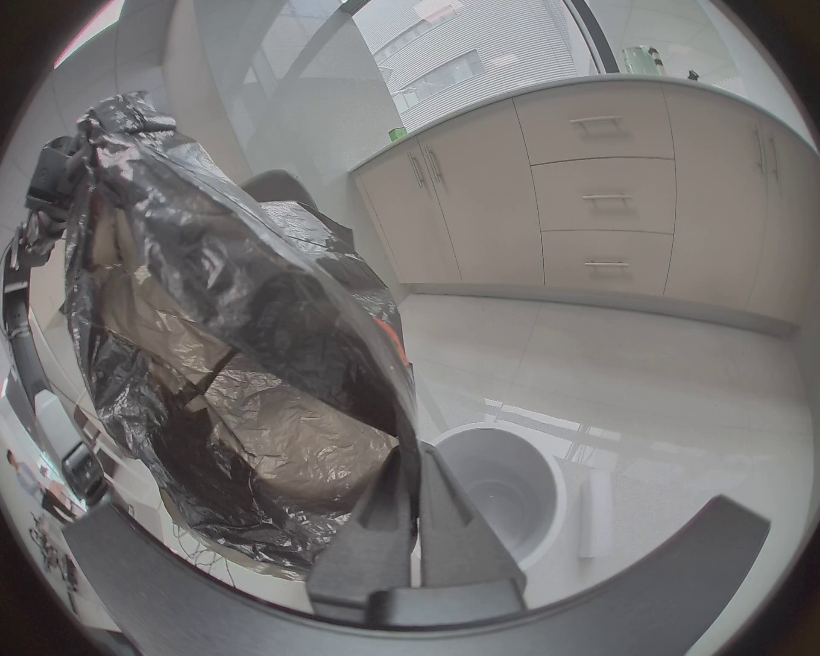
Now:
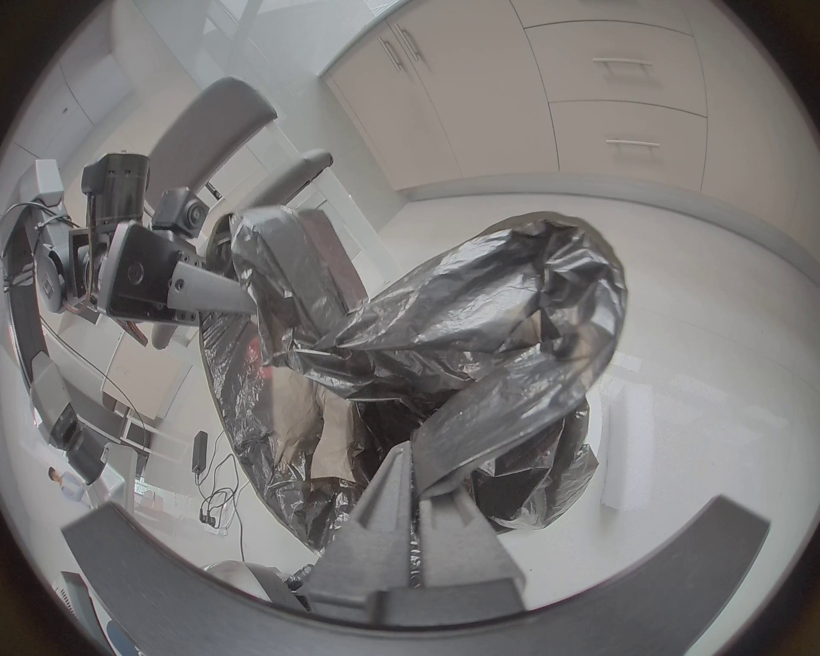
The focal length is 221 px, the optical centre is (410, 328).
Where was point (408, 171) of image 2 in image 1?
[415, 269]
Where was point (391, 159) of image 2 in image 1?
[401, 258]
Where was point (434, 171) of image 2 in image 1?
[439, 274]
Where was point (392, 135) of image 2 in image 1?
[406, 238]
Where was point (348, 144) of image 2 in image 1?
[366, 239]
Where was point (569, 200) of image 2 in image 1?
[552, 307]
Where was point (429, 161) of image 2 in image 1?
[435, 265]
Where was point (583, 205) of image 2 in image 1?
[563, 312]
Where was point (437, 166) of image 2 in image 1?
[442, 270]
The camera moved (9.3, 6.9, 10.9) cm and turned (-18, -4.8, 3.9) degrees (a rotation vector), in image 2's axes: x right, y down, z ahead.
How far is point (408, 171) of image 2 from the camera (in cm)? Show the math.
Match in image 1: (415, 269)
Lens distortion: too large to triangulate
Depth: about 88.6 cm
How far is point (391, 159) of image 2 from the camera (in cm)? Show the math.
Match in image 1: (401, 258)
Lens distortion: too large to triangulate
Depth: about 87.1 cm
